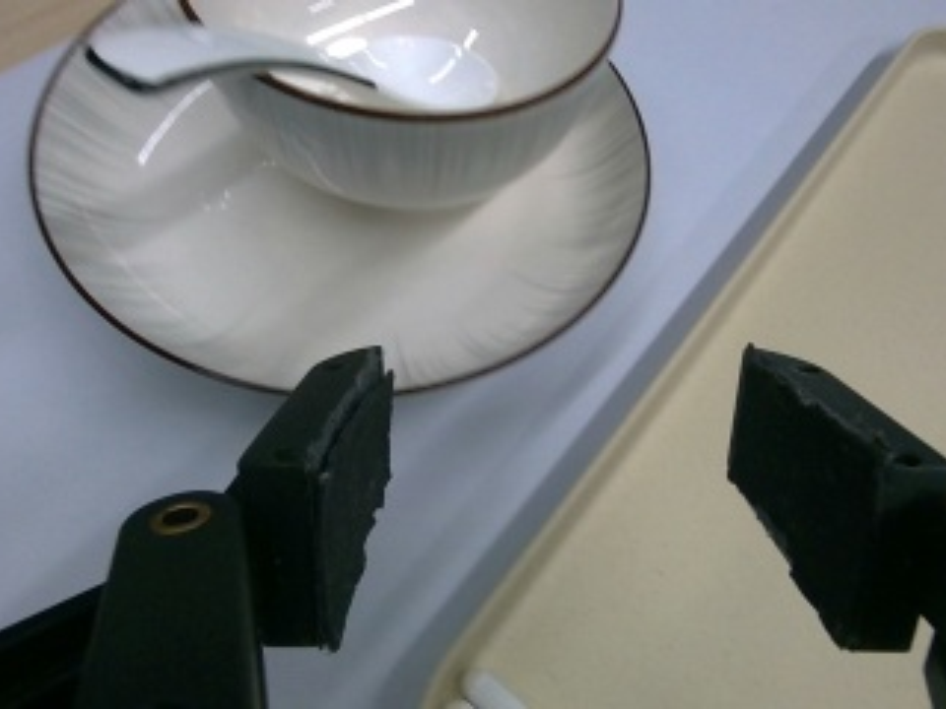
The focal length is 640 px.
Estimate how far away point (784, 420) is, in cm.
8.6
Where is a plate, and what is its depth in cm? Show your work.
Location: (249, 273)
Edge pixels: (31, 167), (624, 258)
Apparent size = √((624 - 31)² + (258 - 167)²) = 600 px
Physical size ≈ 16.7 cm
Depth = focal length × physical size / apparent size = 640 × 16.7 / 600 = 17.8 cm
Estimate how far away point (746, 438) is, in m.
0.096
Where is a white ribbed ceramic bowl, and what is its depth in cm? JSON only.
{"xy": [397, 155], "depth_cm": 15.1}
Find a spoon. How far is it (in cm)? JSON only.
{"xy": [421, 69], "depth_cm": 22.9}
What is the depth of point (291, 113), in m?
0.146
